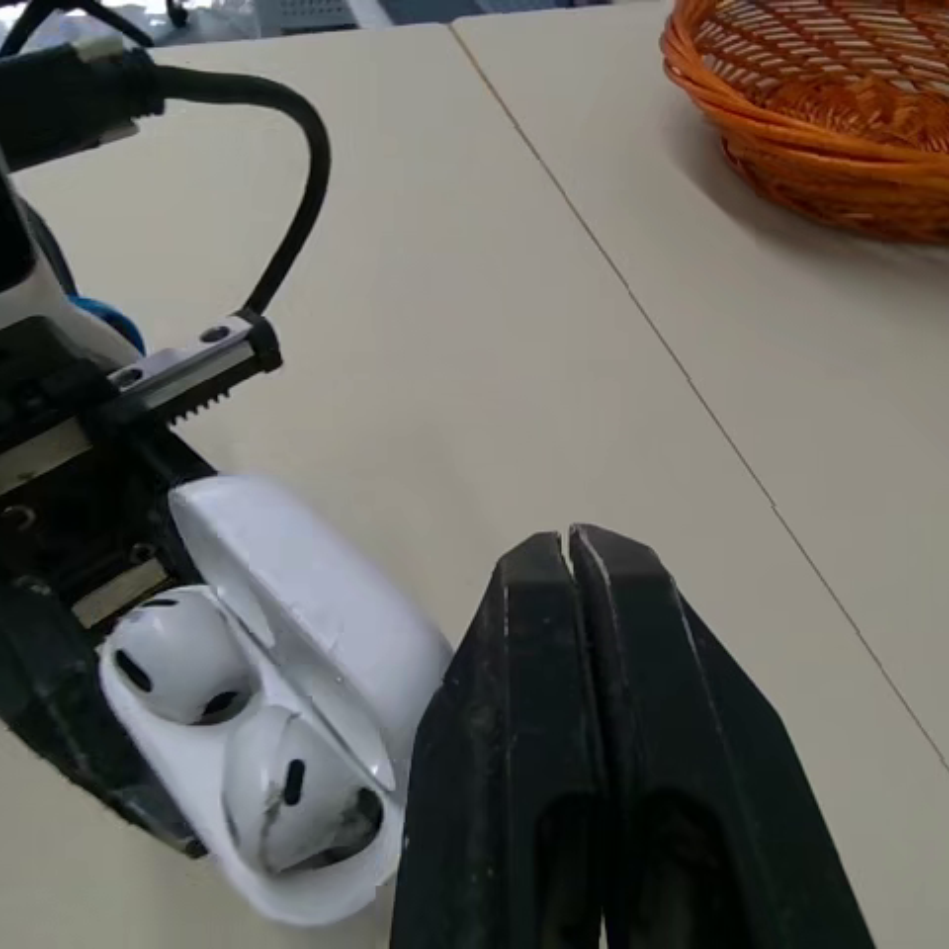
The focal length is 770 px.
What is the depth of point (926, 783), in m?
0.255
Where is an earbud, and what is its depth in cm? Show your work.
Position in the image: (178, 657)
Edge pixels: (148, 602), (213, 722)
Size in the image = √((213 - 148)² + (722 - 602)²) = 136 px
True size ≈ 1.8 cm
Distance from the camera = focal length · true size / size in the image = 770 · 1.8 / 136 = 10.2 cm
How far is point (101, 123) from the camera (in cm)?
14.2
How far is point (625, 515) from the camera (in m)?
0.318
